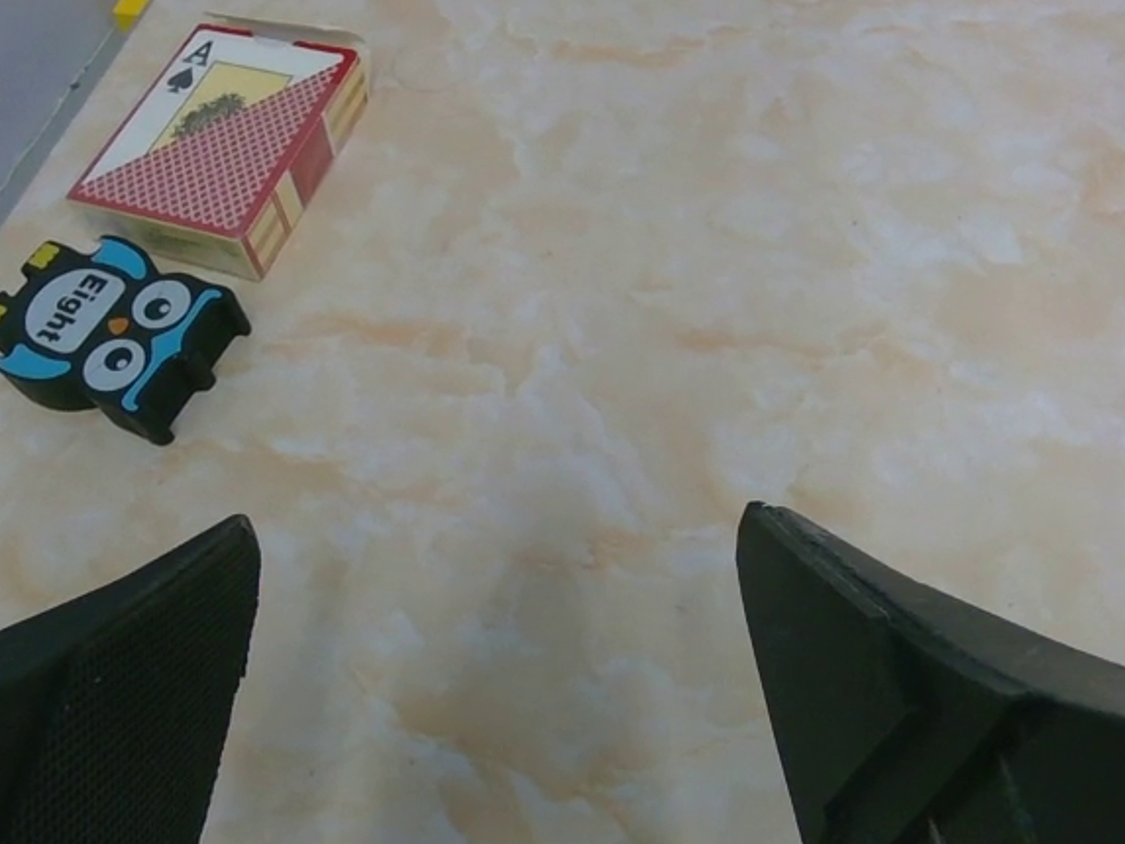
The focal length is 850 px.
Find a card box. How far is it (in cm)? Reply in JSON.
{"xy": [220, 136], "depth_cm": 28.0}
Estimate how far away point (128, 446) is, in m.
0.25
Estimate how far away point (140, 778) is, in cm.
9.7
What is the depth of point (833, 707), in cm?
10.8
